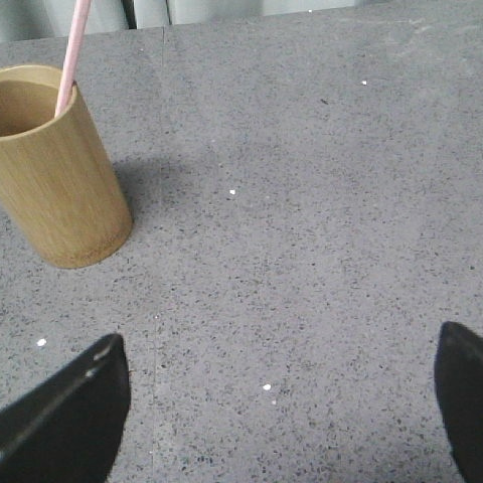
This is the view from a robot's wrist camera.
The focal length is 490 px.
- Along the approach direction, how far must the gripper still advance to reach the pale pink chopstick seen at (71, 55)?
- 0.225m
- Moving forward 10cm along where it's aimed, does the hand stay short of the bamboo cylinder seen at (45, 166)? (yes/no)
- Yes
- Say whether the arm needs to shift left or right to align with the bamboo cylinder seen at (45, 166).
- Left
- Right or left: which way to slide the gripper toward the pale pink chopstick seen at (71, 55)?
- Left
